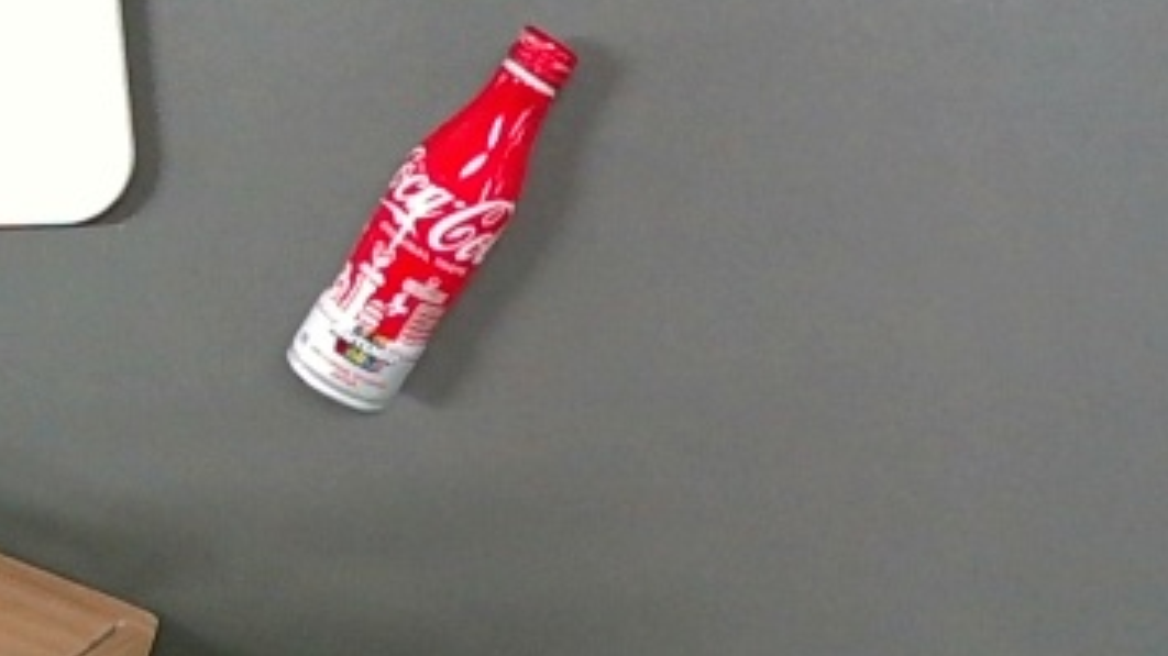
> How far is the bottle at [453, 192] from me, looking through this camera? In millimetres, please. Answer in a sentence.
That's 557 millimetres.
> Set the gripper width for the bottle at [453, 192]: how wide is it? In millimetres, please. Answer in a sentence.
I'd say 52 millimetres.
> Okay, and how long is the bottle at [453, 192]? In millimetres, please. Tell me briefly.
Maybe 194 millimetres.
